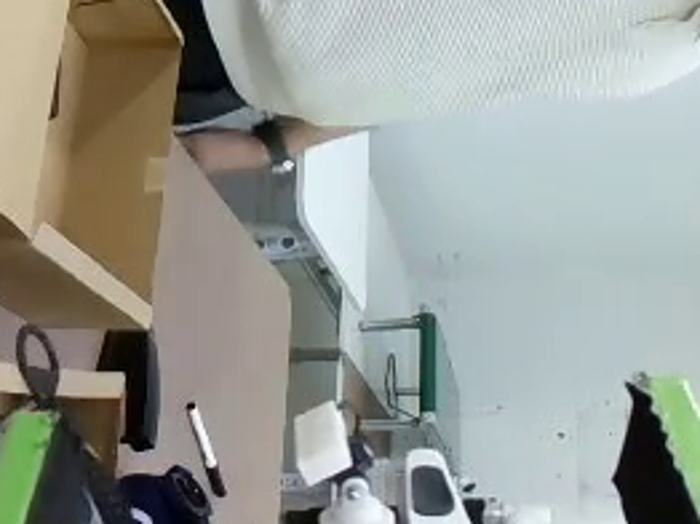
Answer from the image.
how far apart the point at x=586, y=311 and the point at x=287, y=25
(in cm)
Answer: 318
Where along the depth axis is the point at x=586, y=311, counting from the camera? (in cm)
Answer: 391
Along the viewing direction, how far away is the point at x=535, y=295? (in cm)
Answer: 399
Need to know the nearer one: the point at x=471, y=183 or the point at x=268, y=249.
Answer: point at x=268, y=249
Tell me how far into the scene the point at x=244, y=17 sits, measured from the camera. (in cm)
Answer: 95
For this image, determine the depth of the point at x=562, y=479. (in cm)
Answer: 370
